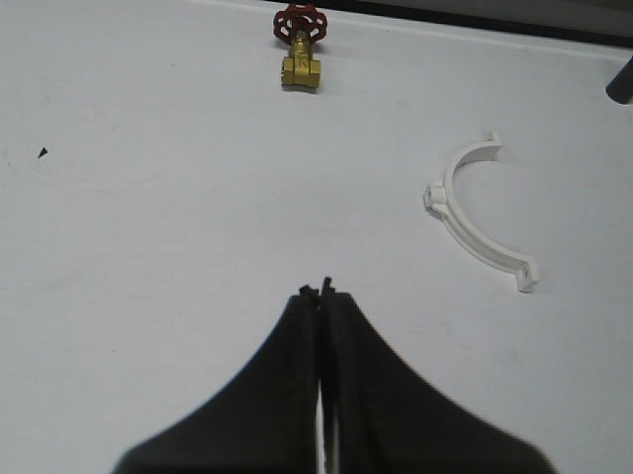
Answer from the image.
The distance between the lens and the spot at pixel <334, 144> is 42.6 cm.
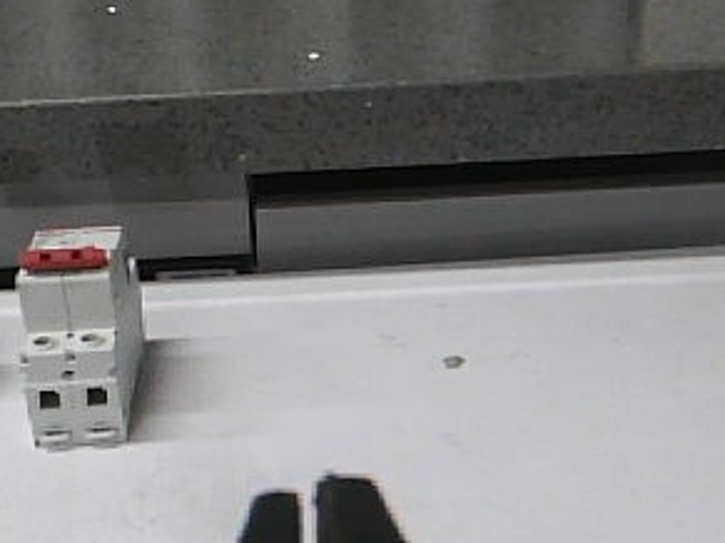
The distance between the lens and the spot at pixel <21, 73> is 57.4 cm.
